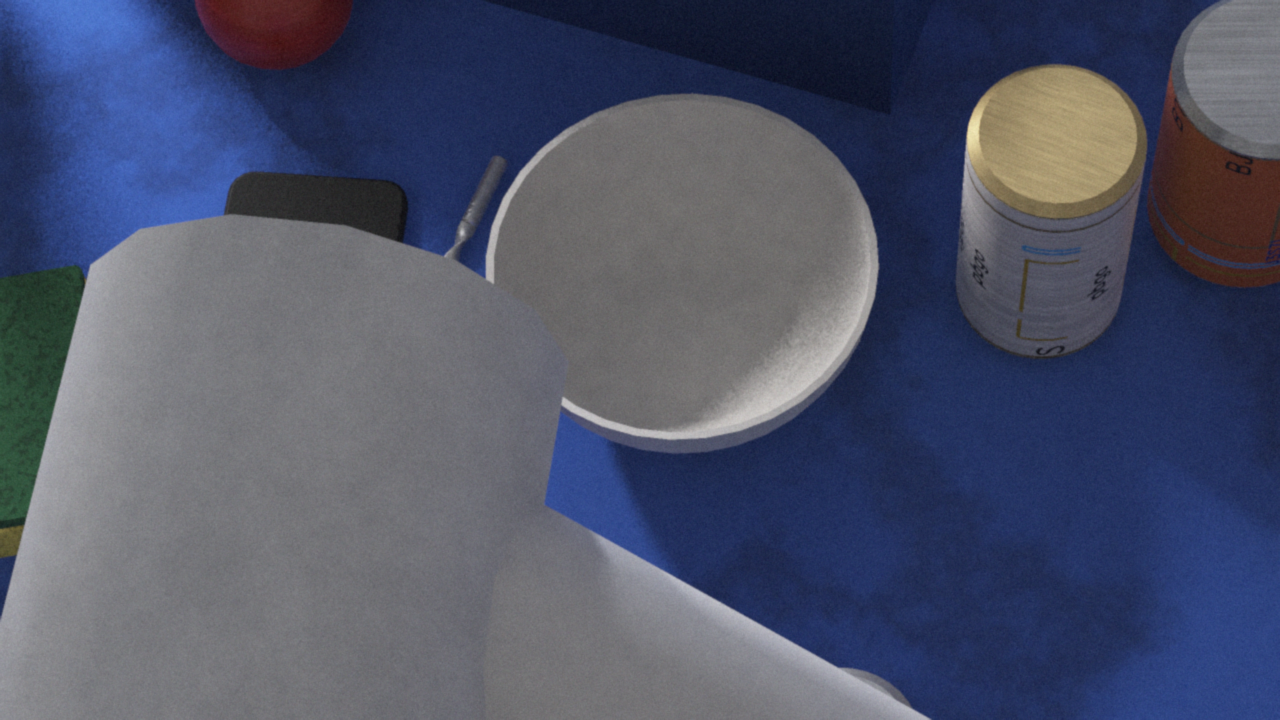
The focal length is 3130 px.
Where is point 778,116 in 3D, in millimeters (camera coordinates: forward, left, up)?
(1230, -54, 96)

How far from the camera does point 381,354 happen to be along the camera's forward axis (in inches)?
24.60

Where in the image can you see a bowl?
[689,268]

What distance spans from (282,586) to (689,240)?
2.245 ft

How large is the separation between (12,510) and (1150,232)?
0.466 meters

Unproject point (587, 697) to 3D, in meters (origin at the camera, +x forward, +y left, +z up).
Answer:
(0.633, 0.011, -0.068)

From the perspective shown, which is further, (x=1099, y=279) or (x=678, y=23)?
(x=678, y=23)

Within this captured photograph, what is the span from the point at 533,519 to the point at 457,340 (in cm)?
4.3

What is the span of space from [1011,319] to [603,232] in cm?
17.0

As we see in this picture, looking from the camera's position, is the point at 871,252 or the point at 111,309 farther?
the point at 871,252

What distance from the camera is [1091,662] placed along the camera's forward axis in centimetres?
118.7

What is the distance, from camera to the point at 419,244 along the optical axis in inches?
50.56

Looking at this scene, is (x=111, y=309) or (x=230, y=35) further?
(x=230, y=35)

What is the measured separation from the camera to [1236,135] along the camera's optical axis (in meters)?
1.160

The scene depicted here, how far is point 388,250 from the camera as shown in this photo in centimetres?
63.4

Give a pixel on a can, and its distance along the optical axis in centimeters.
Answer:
(1048, 209), 113.9 centimeters

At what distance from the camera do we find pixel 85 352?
64.7cm

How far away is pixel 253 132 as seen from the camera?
1313 millimetres

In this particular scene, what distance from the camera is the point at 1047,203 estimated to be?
113.8 centimetres
